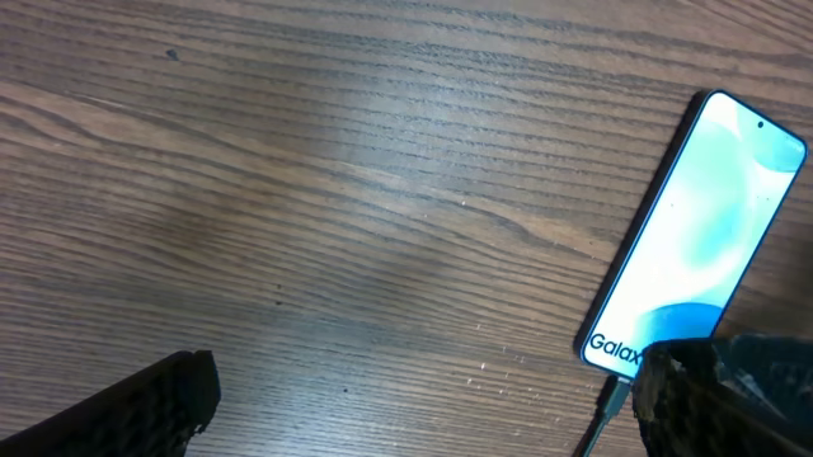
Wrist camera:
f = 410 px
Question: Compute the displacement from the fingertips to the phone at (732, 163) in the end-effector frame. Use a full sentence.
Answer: The arm brings its fingertips to the phone by translating the gripper 172 mm right, 9 mm up and 139 mm forward.

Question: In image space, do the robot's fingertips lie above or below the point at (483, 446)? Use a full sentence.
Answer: In the picture, the robot's fingertips are above the point at (483, 446).

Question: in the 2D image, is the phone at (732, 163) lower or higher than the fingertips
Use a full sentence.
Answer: In the 2D image, the phone at (732, 163) appears higher than the fingertips.

